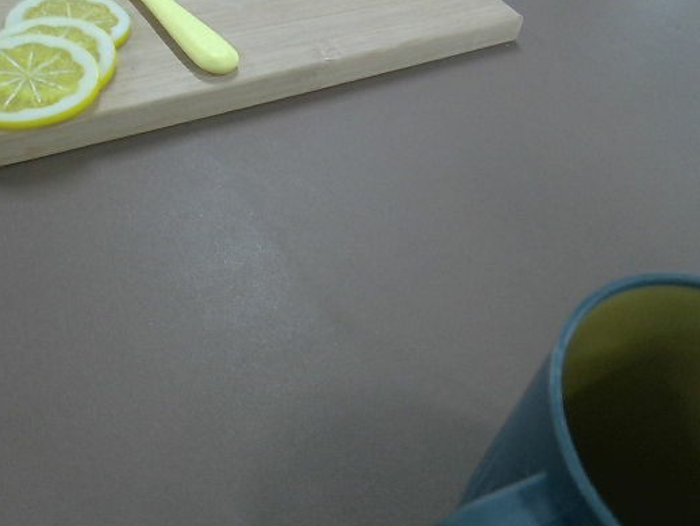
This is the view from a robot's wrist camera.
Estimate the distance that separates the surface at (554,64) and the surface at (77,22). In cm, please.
27.6 cm
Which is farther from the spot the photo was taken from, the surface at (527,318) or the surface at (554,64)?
the surface at (554,64)
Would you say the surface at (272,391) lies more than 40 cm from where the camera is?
no
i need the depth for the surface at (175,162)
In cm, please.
29.3 cm
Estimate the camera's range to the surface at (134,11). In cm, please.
33.6 cm
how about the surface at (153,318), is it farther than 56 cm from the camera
no
